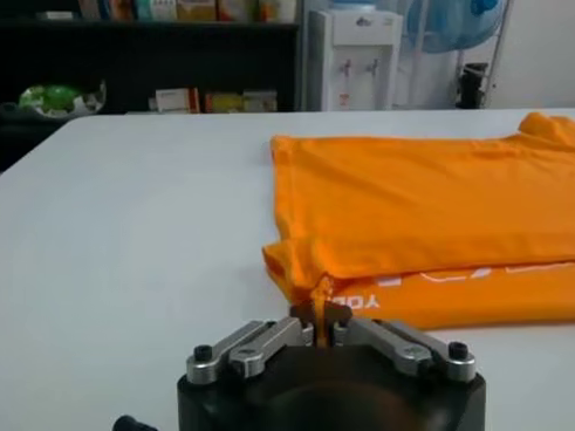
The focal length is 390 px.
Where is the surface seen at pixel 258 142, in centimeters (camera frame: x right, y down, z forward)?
(-3.5, -8.9, 47.5)

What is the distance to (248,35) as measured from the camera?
1648mm

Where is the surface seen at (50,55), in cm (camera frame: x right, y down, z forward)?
(-97.9, -66.0, 162.0)

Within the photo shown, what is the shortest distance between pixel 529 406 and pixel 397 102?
1900 millimetres

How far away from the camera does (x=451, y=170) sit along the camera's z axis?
0.41 m

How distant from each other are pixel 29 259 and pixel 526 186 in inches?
17.20

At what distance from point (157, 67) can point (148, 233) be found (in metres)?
1.59

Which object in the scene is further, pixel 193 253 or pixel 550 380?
pixel 193 253

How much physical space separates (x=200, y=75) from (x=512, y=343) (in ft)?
5.67

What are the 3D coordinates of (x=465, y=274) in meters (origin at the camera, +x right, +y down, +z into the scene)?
(0.123, 0.041, 0.263)

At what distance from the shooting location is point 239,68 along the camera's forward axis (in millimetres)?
1716

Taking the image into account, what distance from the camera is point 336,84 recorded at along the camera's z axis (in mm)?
1479

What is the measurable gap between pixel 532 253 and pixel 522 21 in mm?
2001

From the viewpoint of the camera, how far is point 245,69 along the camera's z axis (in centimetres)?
172.1

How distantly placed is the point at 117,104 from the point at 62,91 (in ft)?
0.85

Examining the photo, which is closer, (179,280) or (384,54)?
(179,280)

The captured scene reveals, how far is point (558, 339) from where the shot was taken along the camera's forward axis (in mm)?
214

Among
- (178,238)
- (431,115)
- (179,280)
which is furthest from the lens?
(431,115)

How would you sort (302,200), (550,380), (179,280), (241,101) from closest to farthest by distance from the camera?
(550,380)
(179,280)
(302,200)
(241,101)

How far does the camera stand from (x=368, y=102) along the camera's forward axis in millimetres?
1551

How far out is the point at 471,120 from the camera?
55.5cm

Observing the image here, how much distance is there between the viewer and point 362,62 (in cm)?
144.7
